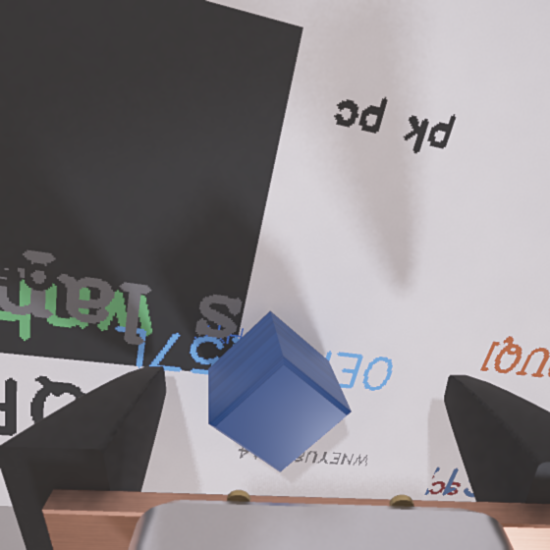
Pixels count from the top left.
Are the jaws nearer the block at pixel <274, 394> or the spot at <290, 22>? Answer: The block at pixel <274, 394>
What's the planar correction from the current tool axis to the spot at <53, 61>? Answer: Left: 6.7 cm; up: 9.6 cm
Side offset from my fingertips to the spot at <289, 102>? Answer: Left: 0.6 cm
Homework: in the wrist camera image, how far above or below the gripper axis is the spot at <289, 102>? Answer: Up: 8.6 cm
